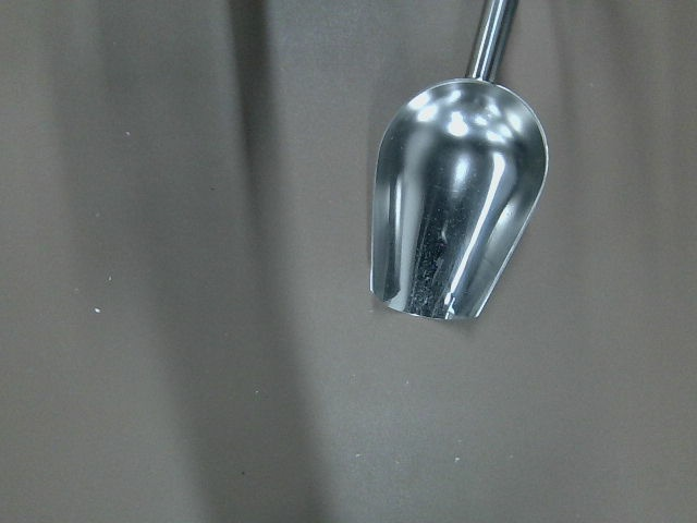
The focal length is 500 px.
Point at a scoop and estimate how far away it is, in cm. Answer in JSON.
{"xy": [457, 208], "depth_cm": 29.8}
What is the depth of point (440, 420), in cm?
33.9
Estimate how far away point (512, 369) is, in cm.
33.5
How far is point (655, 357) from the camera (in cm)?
33.3
